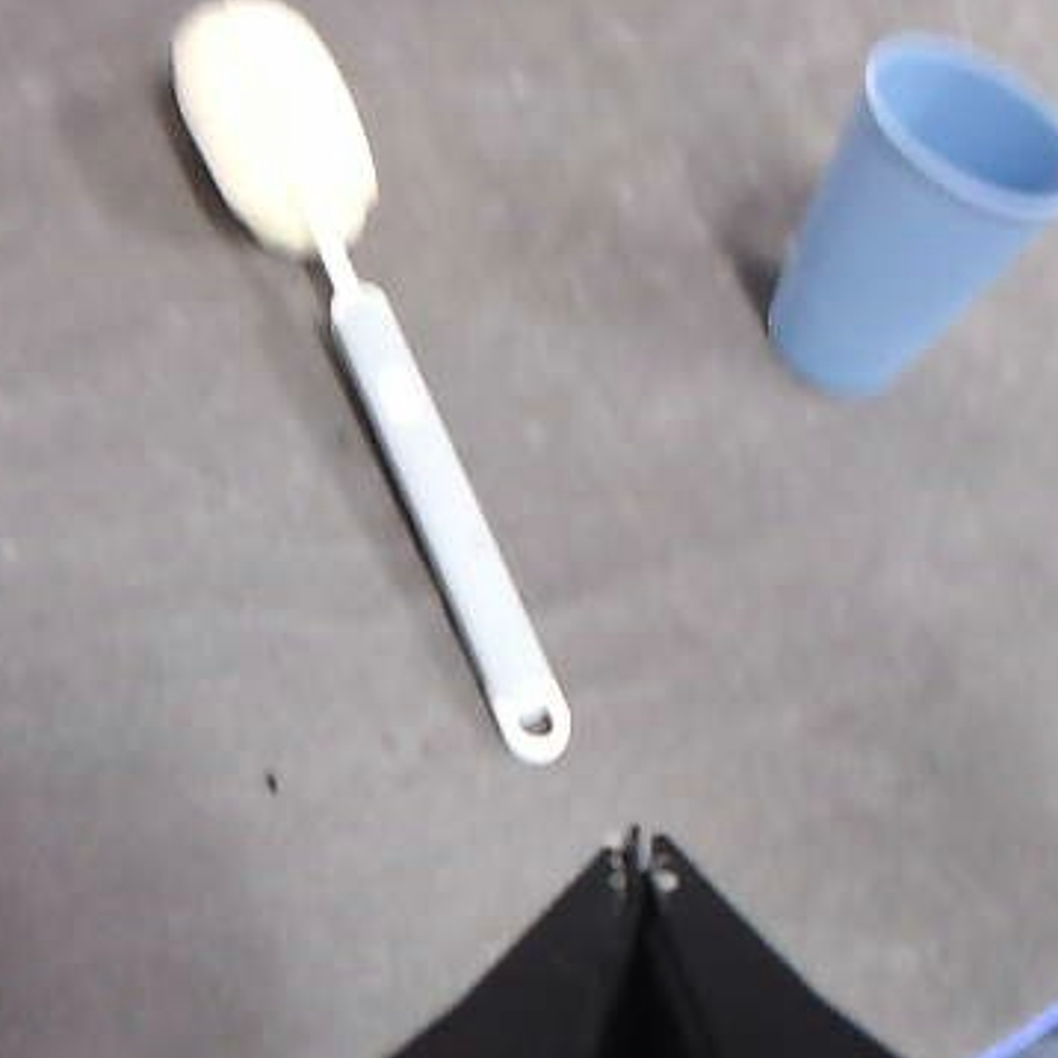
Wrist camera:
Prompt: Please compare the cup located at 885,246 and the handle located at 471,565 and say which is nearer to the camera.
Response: the handle

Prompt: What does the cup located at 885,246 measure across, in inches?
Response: approximately 2.8 in

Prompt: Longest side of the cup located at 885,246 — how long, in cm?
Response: approximately 12.4 cm

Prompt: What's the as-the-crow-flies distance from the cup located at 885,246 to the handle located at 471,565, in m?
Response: approximately 0.189 m

